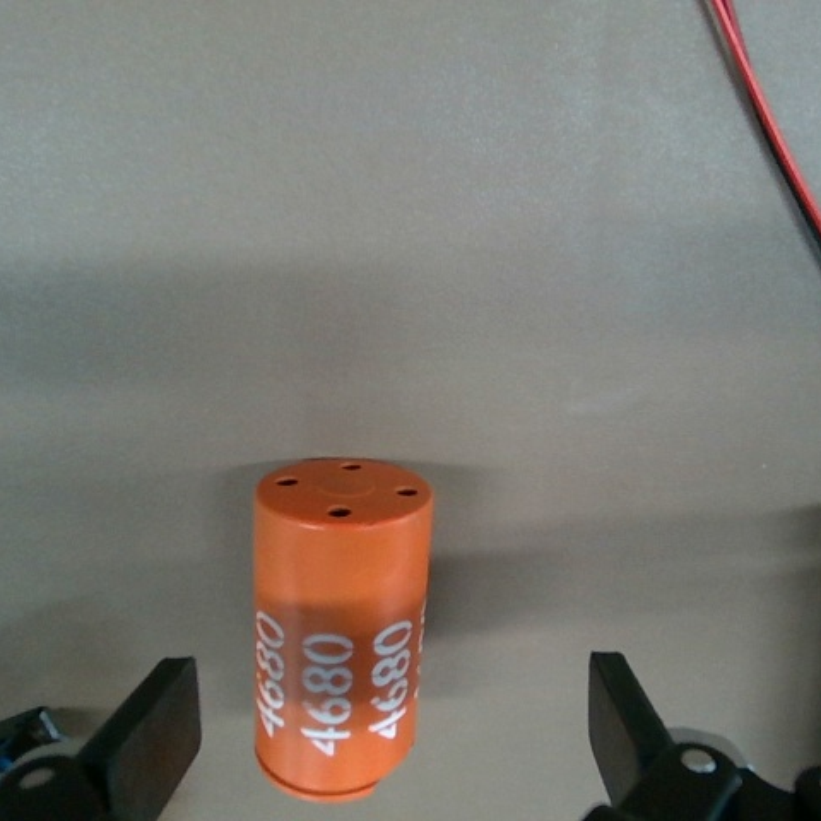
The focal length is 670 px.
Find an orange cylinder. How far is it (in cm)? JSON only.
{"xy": [341, 534], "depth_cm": 15.2}
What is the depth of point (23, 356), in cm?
17.4
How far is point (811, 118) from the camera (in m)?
0.174
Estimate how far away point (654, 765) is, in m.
0.105
